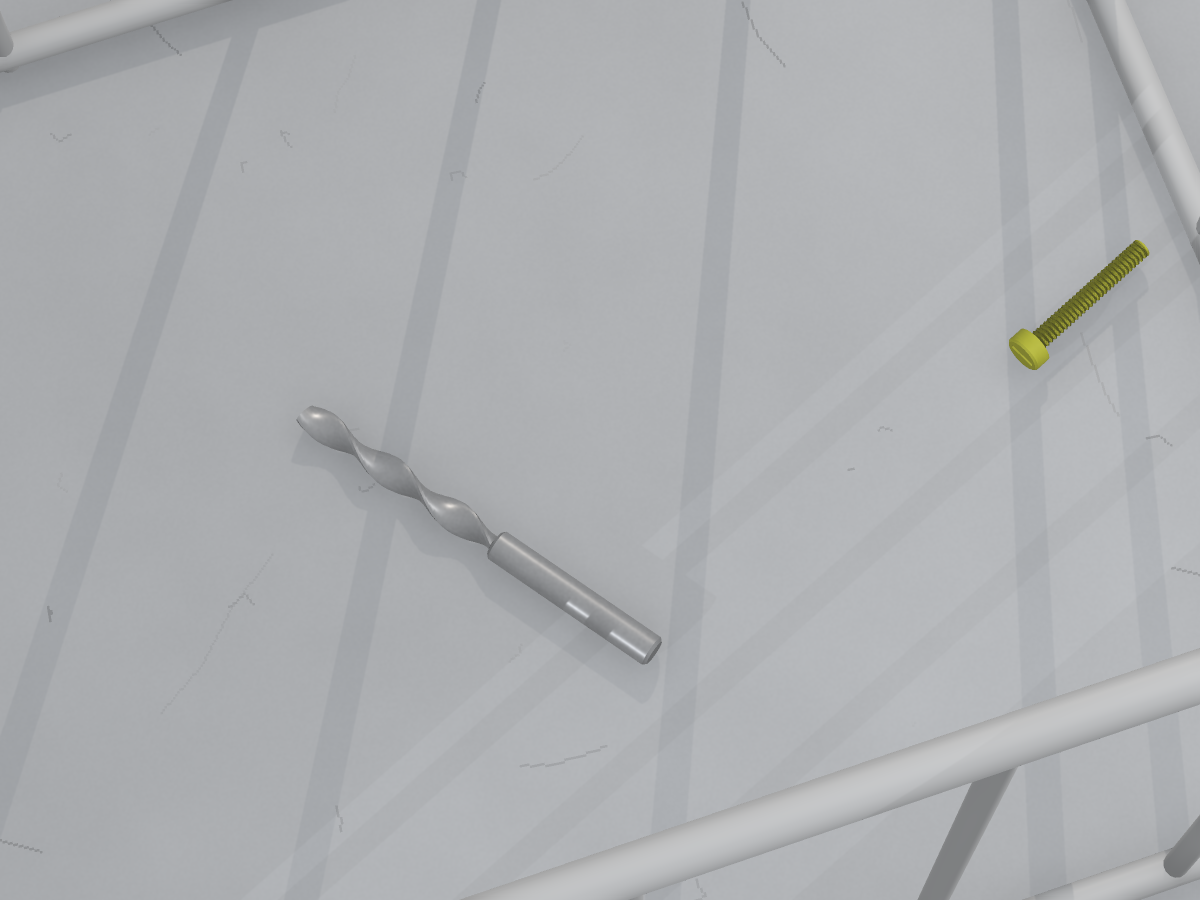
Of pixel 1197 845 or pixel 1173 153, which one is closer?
pixel 1197 845

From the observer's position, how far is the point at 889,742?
1.925ft

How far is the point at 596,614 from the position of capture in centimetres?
58.8

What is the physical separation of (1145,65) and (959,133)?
1.46 inches

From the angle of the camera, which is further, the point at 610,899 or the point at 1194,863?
the point at 1194,863

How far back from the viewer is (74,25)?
623mm

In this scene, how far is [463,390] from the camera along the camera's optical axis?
0.608 meters

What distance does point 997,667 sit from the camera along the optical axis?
23.26 inches

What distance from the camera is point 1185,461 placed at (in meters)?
0.602

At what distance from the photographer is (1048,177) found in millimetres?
620

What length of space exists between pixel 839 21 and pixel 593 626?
0.429 ft

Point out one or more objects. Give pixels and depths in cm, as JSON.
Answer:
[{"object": "bolt", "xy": [1073, 309], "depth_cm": 60.6}]

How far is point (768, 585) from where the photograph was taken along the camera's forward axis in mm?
596

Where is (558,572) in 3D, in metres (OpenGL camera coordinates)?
(-0.007, -0.022, -0.591)

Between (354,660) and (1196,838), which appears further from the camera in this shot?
(354,660)

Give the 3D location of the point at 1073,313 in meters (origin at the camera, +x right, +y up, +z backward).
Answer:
(0.088, 0.025, -0.606)

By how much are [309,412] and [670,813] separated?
99 millimetres

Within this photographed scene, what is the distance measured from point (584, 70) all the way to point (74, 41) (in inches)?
3.84
